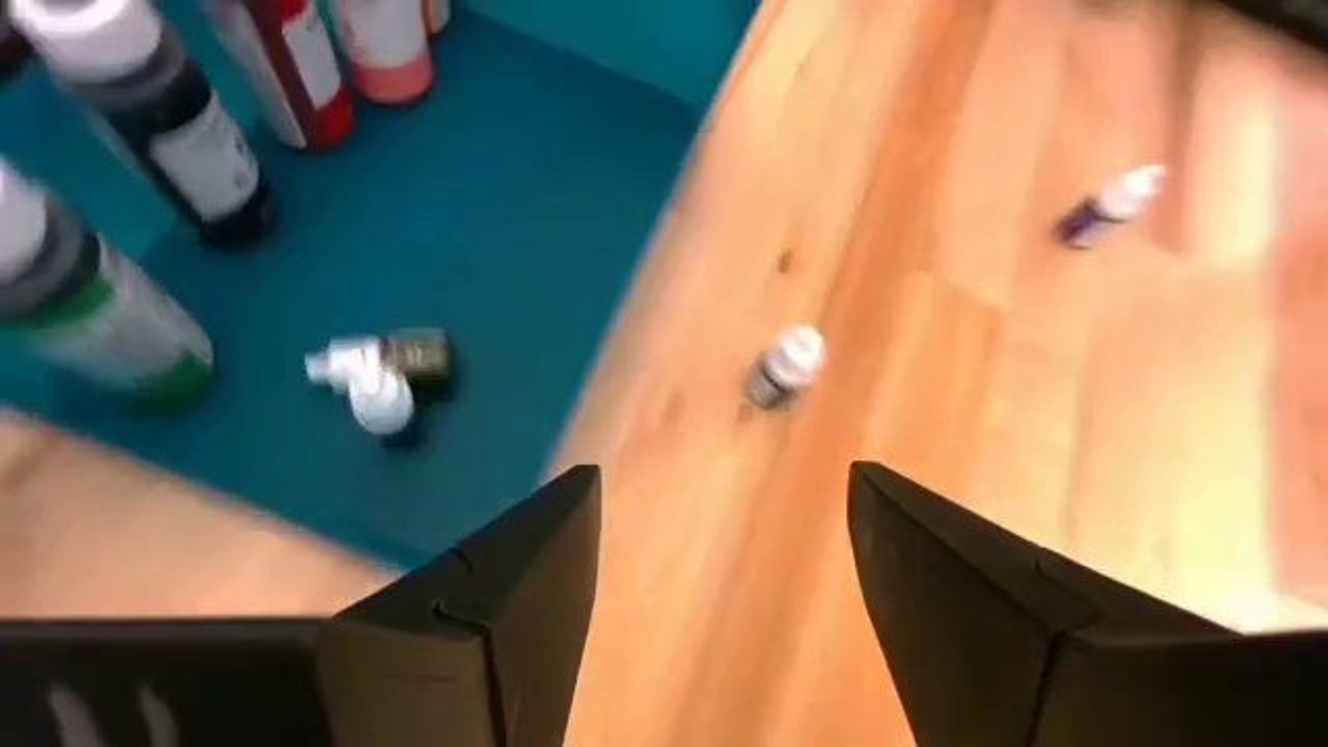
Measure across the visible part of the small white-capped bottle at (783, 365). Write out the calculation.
Real span ≈ 1.9 cm
Edge pixels: (766, 350), (805, 385)
Span in the image = √((805 − 766)² + (385 − 350)²) = 52 px
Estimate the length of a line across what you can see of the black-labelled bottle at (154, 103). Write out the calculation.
Real span ≈ 3.4 cm
Edge pixels: (108, 142), (197, 68)
Span in the image = √((197 − 108)² + (142 − 68)²) = 116 px
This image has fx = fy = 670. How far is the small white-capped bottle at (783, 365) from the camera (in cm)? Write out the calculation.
Depth = focal length × real span ÷ span in the image = 670 × 1.9 ÷ 52 = 24.5 cm
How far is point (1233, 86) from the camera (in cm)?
40.8
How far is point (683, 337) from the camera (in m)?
0.28
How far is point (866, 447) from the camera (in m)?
0.27
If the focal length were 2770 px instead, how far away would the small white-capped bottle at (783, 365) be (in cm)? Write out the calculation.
Depth = focal length × real span ÷ span in the image = 2770 × 1.9 ÷ 52 = 101.2 cm
